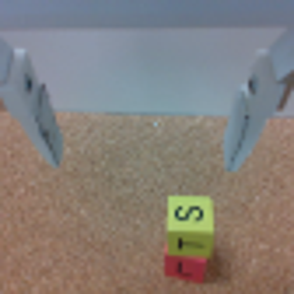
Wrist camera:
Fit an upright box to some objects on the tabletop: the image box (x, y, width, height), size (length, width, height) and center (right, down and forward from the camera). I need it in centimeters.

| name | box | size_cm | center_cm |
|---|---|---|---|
| red letter cube | [164, 245, 42, 39] | [3.4, 0.7, 3.3] | [3.1, 10.0, 30.5] |

